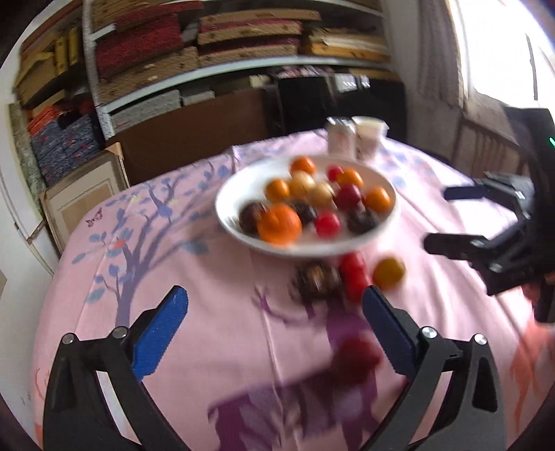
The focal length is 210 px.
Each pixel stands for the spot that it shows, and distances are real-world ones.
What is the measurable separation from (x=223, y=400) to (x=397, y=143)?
617mm

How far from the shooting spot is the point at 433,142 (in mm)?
1130

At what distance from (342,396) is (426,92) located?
5.398 ft

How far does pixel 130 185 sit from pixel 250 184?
3.026 feet

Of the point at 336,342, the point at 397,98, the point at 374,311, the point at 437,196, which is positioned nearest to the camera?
the point at 374,311

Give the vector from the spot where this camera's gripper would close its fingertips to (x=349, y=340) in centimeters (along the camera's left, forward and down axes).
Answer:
(-5.5, 0.4, 4.7)

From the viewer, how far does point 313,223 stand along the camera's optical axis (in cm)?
25.6

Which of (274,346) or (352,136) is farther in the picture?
(352,136)

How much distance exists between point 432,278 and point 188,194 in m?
0.428

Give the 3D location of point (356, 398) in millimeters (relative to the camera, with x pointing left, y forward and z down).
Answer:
(-63, 118, 131)

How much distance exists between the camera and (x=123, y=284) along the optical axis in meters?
0.231

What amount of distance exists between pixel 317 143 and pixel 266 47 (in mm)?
806

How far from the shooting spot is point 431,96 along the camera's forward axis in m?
0.931

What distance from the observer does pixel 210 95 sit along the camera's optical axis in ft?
3.075

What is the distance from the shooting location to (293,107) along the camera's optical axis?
0.970 m

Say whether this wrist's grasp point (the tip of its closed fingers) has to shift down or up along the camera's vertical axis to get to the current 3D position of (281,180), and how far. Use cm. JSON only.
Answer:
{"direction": "up", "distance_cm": 10.4}

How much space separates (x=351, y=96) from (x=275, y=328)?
127.8 cm

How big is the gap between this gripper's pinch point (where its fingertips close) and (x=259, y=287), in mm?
89

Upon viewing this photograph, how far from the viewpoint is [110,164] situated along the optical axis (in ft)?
2.653

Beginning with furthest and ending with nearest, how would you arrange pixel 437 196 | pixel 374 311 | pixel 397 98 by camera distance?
pixel 397 98 → pixel 437 196 → pixel 374 311

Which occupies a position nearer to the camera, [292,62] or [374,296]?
[374,296]

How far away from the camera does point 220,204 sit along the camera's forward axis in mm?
290

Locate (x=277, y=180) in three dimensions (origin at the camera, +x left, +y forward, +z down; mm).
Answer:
(-5, 305, -70)

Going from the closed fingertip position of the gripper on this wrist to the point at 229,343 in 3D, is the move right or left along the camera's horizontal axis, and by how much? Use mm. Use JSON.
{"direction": "left", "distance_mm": 40}

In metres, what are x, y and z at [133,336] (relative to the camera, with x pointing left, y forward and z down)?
(0.054, 0.061, 0.041)

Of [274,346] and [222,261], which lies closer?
[274,346]

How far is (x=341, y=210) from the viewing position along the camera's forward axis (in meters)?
0.279
